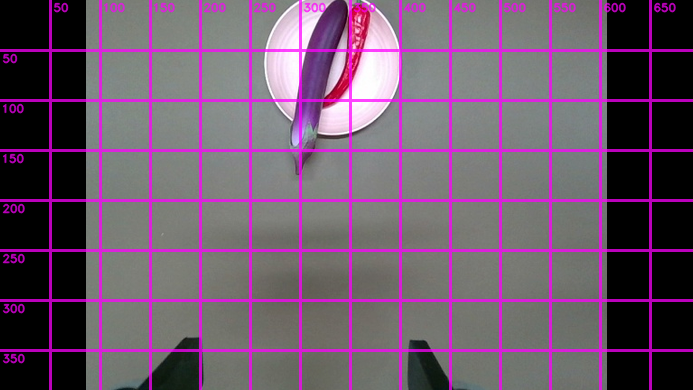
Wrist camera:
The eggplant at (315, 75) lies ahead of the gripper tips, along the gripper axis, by 13 inches.
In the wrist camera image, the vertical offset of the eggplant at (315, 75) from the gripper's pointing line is 9 inches up.
